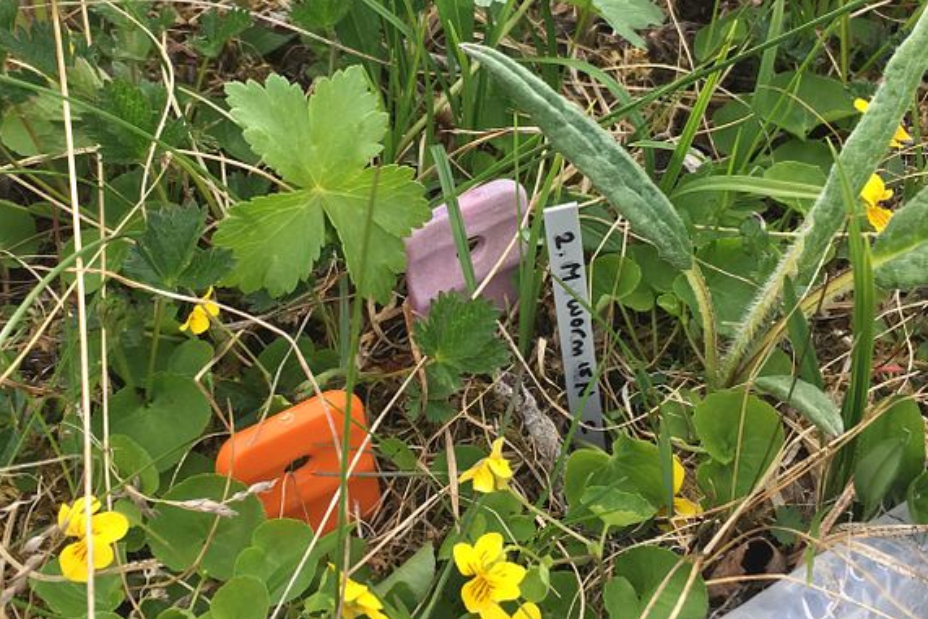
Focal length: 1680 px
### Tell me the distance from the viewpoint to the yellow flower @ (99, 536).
41.1 cm

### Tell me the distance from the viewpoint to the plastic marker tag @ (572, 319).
46.3 cm

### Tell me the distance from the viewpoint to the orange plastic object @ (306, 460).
46.4 cm

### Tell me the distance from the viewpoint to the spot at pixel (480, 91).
51.3 cm

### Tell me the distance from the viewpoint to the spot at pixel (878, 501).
44.3 cm

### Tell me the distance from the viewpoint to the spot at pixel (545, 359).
50.0 cm

